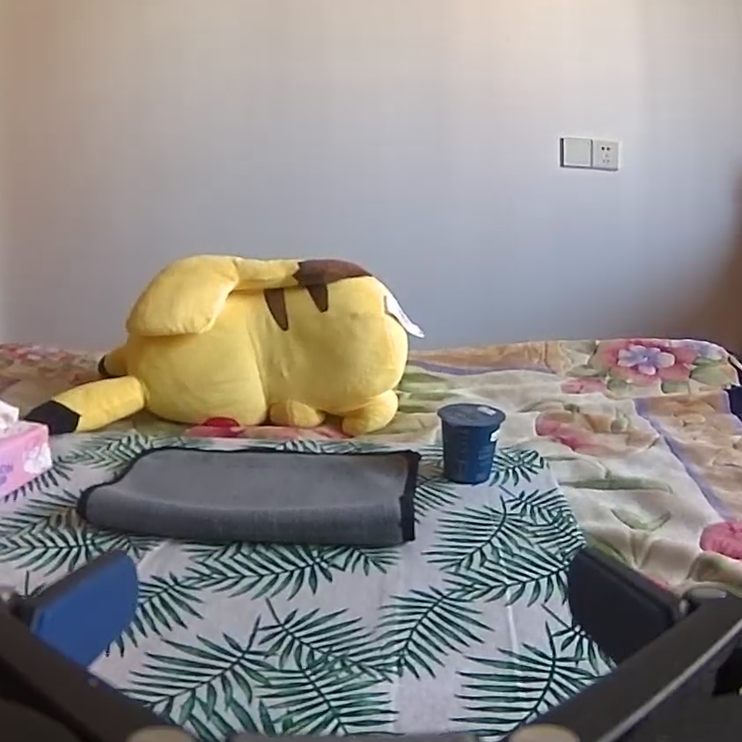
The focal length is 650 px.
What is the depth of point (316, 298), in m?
0.834
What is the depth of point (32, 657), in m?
0.069
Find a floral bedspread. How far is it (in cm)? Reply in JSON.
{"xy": [662, 476], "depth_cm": 67.3}
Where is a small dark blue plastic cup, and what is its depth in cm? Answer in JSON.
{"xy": [466, 424], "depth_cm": 61.7}
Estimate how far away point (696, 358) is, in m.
1.009
